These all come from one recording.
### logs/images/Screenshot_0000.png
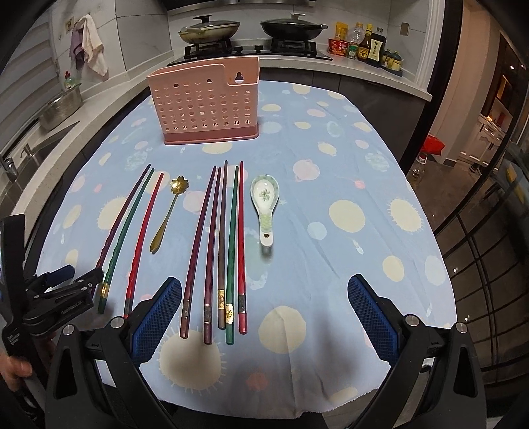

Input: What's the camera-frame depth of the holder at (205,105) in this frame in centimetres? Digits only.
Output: 28.7
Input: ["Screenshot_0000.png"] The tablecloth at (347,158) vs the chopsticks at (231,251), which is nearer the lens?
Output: chopsticks
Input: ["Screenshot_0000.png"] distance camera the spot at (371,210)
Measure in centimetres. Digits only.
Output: 26.2
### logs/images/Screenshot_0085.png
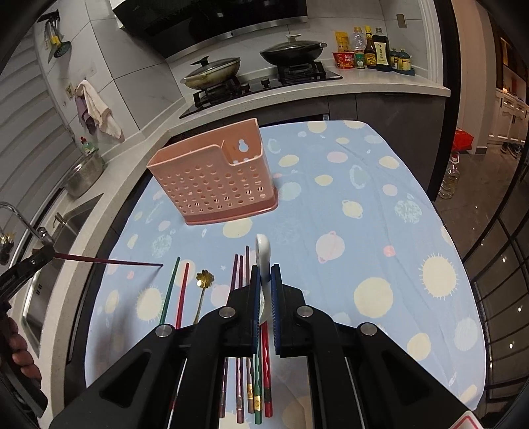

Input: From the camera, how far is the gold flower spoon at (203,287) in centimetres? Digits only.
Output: 28.6
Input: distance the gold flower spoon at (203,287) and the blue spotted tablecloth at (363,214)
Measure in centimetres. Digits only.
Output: 27.1
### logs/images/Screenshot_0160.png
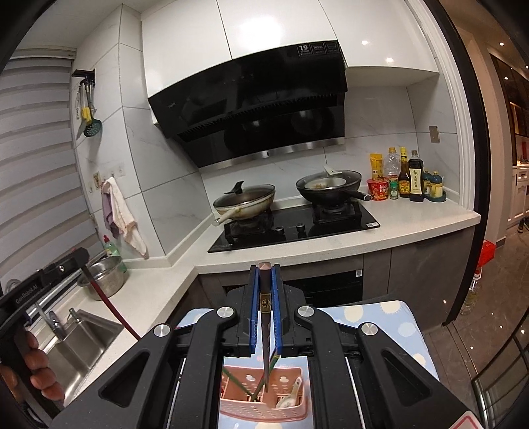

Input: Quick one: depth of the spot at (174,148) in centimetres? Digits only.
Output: 101.6
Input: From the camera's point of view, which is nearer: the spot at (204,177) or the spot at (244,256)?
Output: spot at (244,256)
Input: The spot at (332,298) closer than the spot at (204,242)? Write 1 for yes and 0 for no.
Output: 1
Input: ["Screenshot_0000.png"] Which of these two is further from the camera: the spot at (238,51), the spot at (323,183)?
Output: spot at (238,51)
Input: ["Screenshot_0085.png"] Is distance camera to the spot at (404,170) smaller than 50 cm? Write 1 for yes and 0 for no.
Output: 1
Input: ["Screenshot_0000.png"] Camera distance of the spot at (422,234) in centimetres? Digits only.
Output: 24.3
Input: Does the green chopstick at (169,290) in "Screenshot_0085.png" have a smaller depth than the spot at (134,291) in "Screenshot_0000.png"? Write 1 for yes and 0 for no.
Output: 0
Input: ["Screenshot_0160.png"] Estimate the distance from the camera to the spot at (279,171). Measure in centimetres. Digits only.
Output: 121.8
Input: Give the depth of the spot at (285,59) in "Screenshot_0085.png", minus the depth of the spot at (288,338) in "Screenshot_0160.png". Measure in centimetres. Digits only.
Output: 65.9
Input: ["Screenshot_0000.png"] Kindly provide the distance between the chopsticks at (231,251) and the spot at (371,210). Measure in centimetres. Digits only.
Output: 19.7
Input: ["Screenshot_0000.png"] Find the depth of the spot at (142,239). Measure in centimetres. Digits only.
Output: 22.7
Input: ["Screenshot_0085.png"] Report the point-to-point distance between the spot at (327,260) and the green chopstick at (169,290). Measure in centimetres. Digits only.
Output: 24.8
